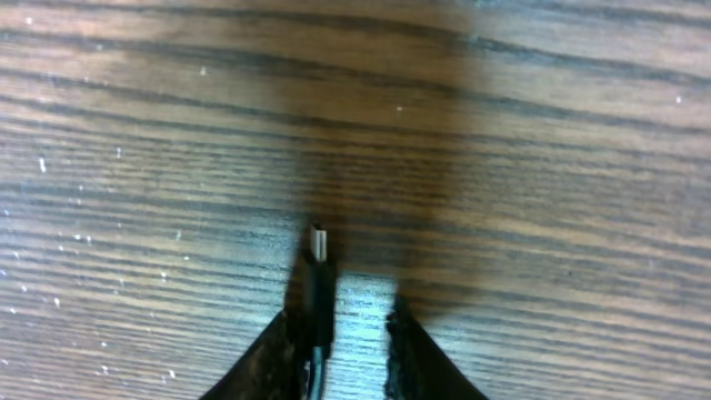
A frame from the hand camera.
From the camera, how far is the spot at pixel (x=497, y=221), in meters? 0.083 meters.
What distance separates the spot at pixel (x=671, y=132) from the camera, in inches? 2.9 inches.
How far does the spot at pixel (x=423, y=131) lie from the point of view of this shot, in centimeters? 7.7 centimeters.
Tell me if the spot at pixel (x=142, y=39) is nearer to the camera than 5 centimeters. No.
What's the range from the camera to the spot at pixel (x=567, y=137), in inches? 2.9 inches.
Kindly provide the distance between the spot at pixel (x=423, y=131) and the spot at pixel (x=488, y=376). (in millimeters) 74 millimeters.
